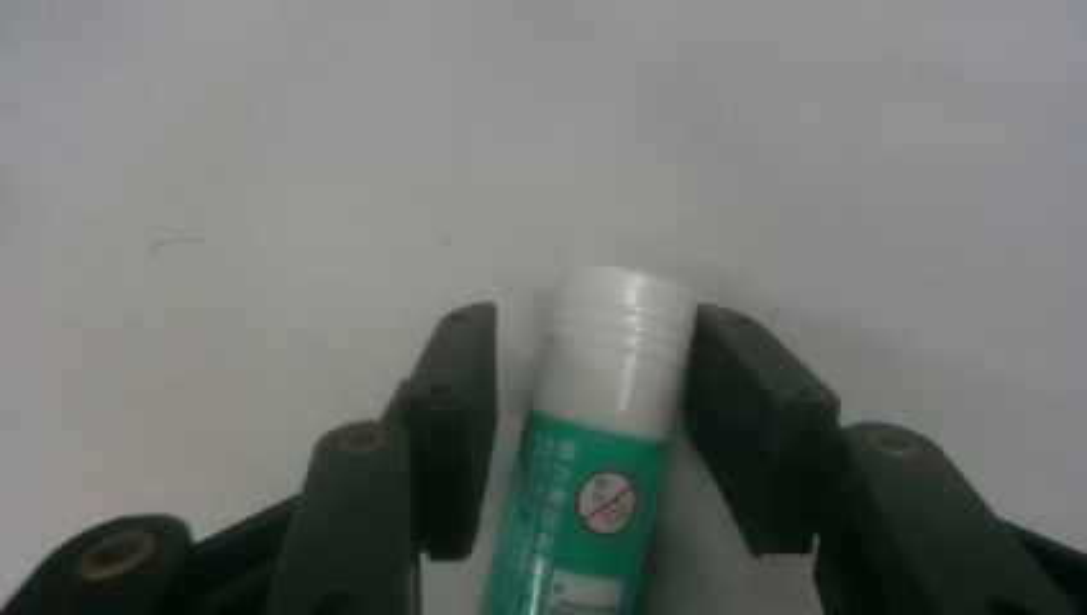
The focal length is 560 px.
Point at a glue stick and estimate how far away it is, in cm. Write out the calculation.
Pixel: (608, 385)
Opposite edges: (521, 434), (661, 466)
Apparent span = sqrt((661 - 521)^2 + (466 - 434)^2) = 144 px
True span ≈ 2.4 cm
Depth = focal length * true span / apparent span = 560 * 2.4 / 144 = 9.3 cm
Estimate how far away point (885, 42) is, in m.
0.120
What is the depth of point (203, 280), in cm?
13.1
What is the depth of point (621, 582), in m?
0.087
